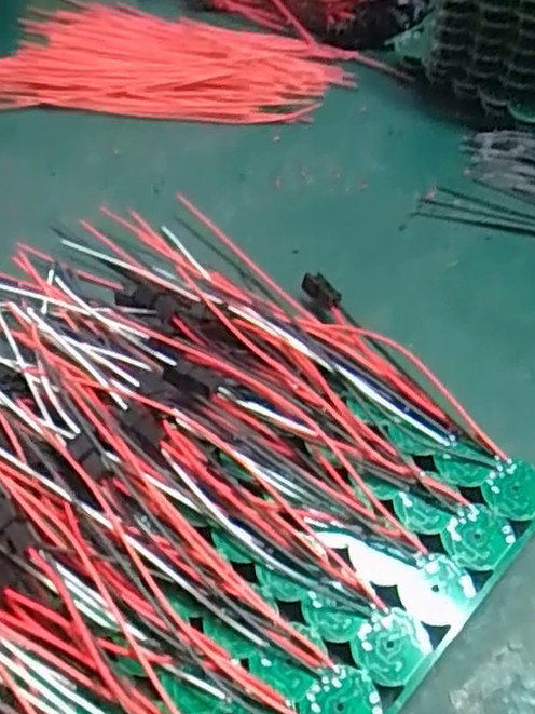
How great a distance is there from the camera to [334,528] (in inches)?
8.80

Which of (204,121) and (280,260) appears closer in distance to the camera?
(280,260)

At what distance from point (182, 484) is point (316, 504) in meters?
0.04

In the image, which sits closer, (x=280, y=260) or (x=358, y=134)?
(x=280, y=260)

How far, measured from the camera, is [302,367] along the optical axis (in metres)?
0.26

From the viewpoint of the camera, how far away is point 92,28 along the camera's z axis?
0.43m

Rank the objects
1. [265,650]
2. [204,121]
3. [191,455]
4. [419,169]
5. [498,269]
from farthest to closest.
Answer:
1. [204,121]
2. [419,169]
3. [498,269]
4. [191,455]
5. [265,650]

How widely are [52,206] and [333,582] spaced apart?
214mm

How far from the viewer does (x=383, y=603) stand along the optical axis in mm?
210

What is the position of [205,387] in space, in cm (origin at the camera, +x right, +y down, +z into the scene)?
(-2.0, 1.0, 24.4)

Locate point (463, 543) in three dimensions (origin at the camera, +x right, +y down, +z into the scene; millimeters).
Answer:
(58, 56, 220)

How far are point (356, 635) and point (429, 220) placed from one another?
0.18 m

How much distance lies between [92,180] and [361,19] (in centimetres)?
16.9

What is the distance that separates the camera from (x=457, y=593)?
210 millimetres

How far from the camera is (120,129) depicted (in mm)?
382

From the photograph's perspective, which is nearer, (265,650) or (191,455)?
(265,650)

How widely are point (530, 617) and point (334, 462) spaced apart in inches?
2.89

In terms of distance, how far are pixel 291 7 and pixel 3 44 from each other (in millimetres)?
160

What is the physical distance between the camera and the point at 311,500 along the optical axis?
22.8 centimetres

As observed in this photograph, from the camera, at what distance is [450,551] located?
8.63 inches

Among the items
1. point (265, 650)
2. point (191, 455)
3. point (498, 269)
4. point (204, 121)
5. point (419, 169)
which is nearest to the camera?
point (265, 650)

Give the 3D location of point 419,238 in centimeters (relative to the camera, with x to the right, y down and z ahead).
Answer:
(6.4, -5.0, 31.8)

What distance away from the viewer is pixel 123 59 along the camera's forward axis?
16.22 inches
